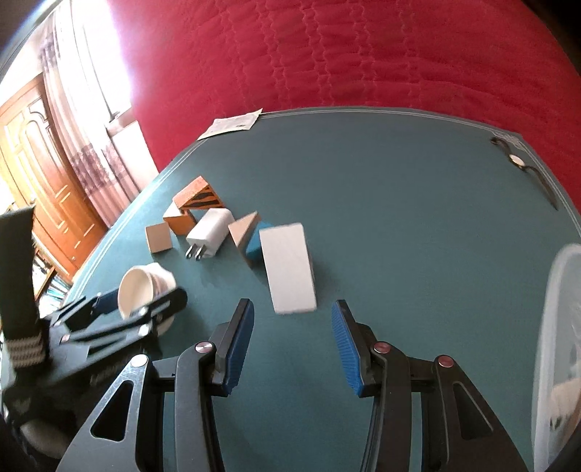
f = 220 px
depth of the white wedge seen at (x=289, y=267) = 14.9 centimetres.
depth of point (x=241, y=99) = 47.9 centimetres.
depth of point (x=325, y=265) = 17.1 centimetres.
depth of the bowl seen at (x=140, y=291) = 15.8 centimetres.
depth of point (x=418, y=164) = 23.3 centimetres.
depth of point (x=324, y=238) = 18.9 centimetres.
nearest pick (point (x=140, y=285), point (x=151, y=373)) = Point (x=151, y=373).
